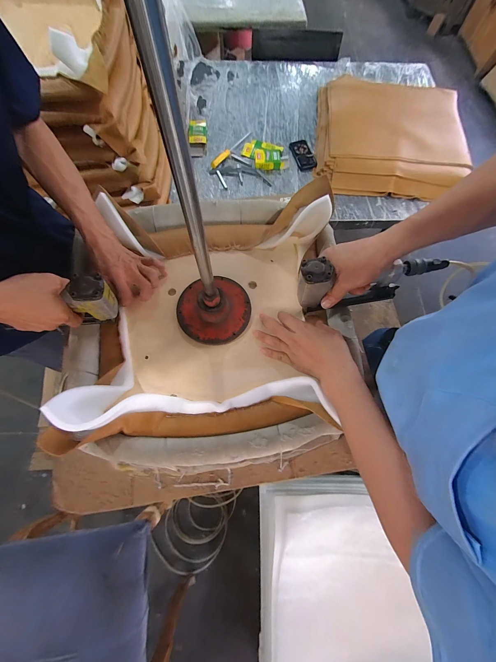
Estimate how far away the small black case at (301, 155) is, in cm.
114.1
